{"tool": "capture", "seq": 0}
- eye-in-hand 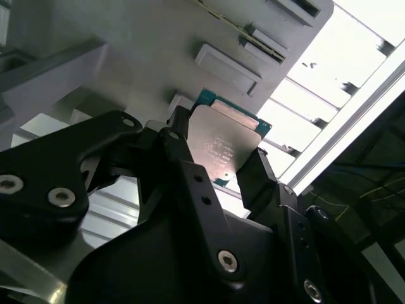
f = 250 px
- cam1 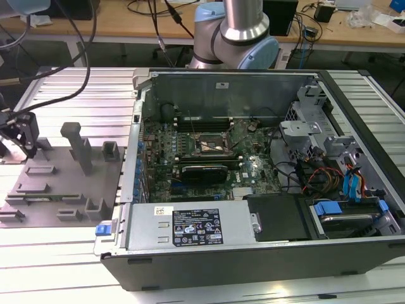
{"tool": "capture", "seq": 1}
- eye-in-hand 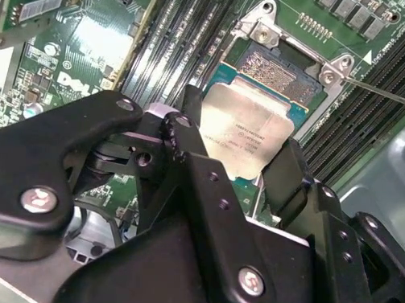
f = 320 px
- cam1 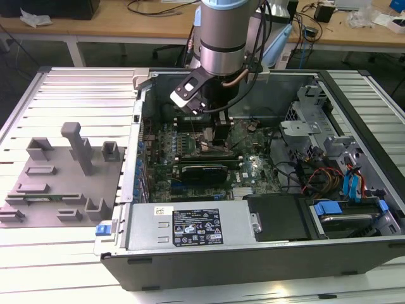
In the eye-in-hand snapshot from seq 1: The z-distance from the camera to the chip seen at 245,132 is 14.3 cm.
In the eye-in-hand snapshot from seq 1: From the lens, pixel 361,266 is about 8.4 cm away.
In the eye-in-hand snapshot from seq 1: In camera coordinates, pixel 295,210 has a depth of 11.9 cm.
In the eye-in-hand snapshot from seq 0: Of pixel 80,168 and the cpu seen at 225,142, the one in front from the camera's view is pixel 80,168.
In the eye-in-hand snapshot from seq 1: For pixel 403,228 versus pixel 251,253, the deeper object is pixel 403,228.
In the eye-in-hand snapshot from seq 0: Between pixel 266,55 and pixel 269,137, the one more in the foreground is pixel 266,55.
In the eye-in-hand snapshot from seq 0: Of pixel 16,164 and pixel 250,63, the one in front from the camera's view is pixel 16,164.
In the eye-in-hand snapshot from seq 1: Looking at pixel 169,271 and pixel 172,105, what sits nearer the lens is pixel 169,271.
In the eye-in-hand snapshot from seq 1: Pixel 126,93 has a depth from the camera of 19.8 cm.
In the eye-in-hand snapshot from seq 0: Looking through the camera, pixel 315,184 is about 129.7 cm away.
